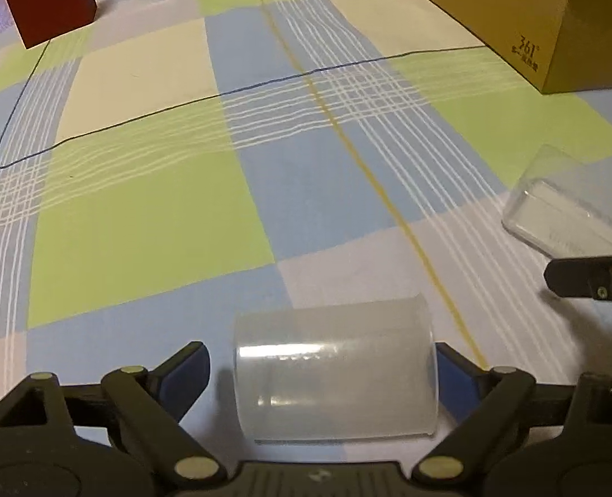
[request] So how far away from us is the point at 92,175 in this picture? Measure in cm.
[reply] 25.9 cm
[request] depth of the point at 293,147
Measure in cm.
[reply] 26.0 cm
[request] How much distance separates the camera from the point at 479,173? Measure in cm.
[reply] 23.7 cm
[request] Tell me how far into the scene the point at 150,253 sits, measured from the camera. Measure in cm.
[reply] 21.6 cm
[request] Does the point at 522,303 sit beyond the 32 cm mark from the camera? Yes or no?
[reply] no
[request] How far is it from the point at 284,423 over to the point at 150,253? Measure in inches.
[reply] 4.9 in
